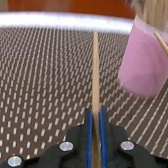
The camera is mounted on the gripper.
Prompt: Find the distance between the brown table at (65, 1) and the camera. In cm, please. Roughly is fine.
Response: Approximately 55cm.

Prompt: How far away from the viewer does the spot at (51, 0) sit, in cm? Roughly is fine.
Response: Approximately 54cm.

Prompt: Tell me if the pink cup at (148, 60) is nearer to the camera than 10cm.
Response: No.

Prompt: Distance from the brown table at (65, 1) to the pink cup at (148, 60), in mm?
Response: Approximately 456mm.

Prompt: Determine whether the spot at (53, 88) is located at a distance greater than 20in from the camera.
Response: No.

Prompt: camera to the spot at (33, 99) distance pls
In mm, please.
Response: Approximately 221mm.

